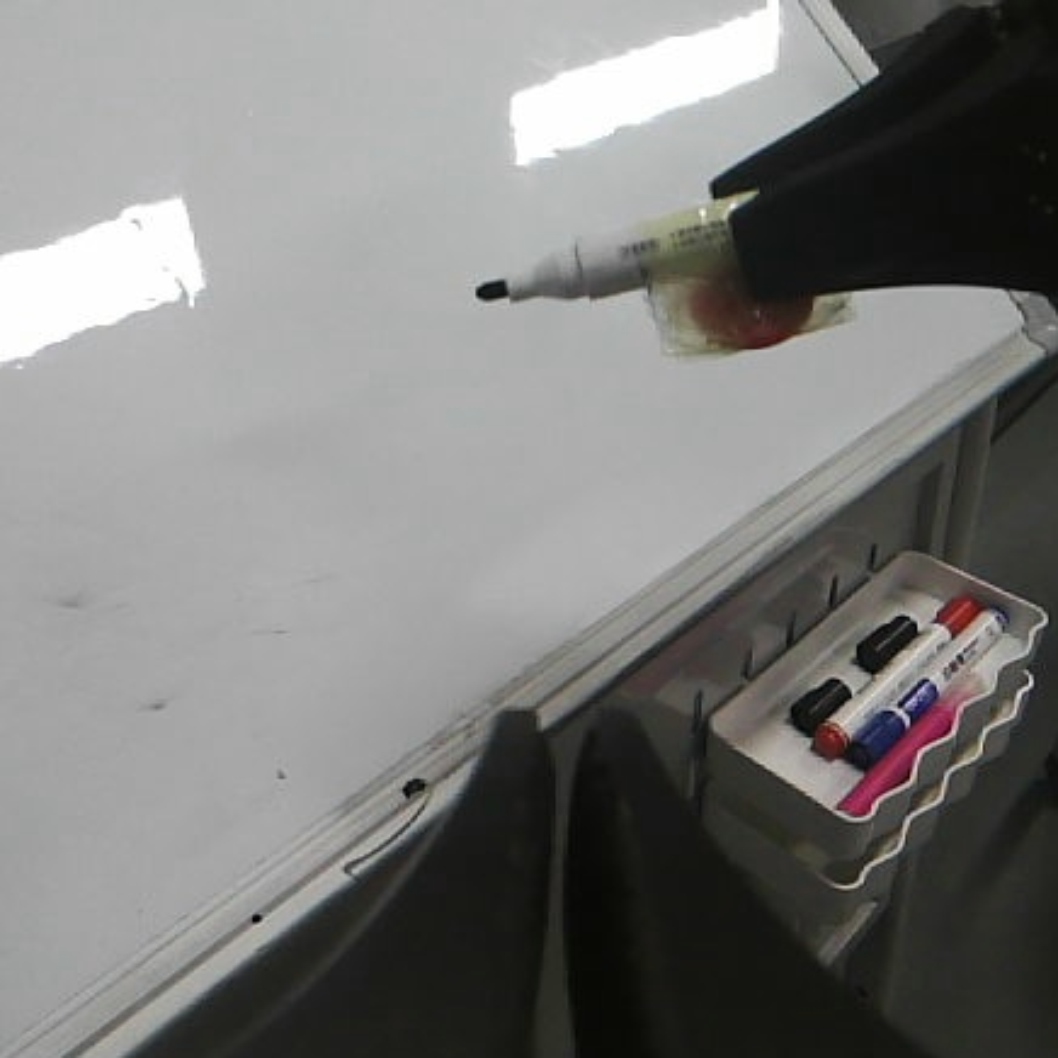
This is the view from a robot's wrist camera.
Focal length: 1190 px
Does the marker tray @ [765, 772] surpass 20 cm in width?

no

